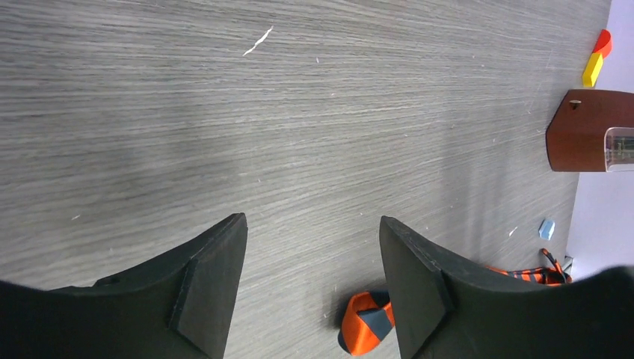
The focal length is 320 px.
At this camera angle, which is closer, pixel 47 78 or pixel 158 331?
pixel 158 331

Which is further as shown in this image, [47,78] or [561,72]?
[561,72]

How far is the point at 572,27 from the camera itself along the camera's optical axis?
46.2cm

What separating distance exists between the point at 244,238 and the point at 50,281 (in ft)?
0.289

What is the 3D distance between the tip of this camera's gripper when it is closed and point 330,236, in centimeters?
9.8

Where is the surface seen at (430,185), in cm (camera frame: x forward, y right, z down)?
(31.2, 11.0, 0.5)

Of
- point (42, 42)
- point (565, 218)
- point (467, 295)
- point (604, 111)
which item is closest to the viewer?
point (467, 295)

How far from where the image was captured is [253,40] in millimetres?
180

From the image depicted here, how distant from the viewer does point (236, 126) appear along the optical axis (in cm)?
18.3

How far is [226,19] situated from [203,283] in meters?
0.138

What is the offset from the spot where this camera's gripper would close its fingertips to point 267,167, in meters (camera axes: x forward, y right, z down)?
(0.050, -0.027, -0.026)

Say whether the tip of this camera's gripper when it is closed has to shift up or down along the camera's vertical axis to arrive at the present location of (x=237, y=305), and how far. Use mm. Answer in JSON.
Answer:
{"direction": "down", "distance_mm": 61}

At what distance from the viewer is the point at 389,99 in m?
0.256

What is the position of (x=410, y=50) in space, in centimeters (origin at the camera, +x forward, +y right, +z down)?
(26.0, 7.5, -10.5)

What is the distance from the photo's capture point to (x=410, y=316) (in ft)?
0.333

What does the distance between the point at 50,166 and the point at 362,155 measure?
0.187 m

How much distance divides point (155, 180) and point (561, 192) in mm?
662

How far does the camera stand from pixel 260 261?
209mm

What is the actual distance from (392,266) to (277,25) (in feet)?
0.485

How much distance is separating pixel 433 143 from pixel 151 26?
0.800 ft

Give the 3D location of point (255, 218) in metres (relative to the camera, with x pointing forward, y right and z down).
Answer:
(0.201, -0.038, 0.024)

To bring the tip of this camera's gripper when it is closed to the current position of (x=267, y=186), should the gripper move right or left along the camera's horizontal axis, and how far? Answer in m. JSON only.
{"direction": "left", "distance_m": 0.028}

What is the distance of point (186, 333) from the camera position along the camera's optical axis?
8.1cm

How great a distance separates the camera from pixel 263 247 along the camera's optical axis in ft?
0.685

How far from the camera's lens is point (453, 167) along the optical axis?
0.332m

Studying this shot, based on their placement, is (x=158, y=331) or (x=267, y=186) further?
(x=267, y=186)

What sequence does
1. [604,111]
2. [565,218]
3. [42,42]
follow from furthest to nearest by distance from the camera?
[565,218] → [604,111] → [42,42]
